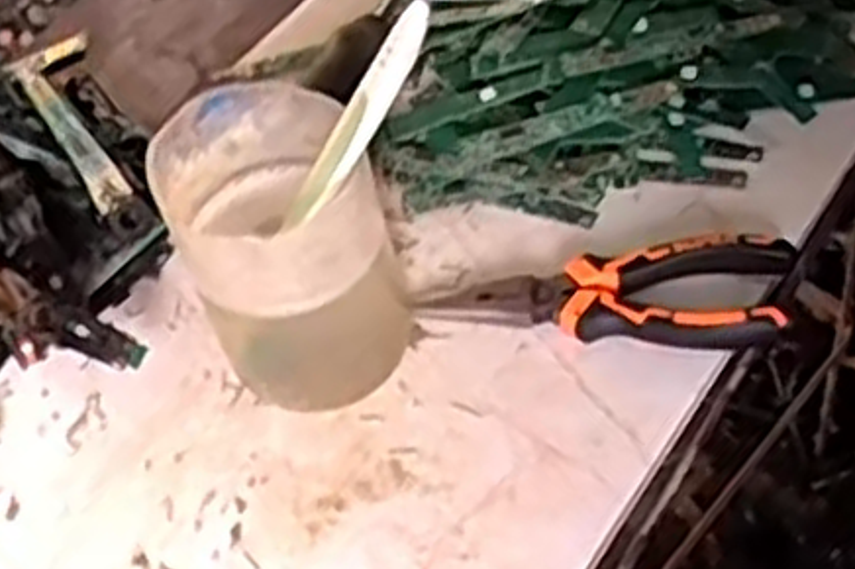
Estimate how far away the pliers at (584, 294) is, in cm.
52.9
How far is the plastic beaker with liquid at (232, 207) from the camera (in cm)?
49.0
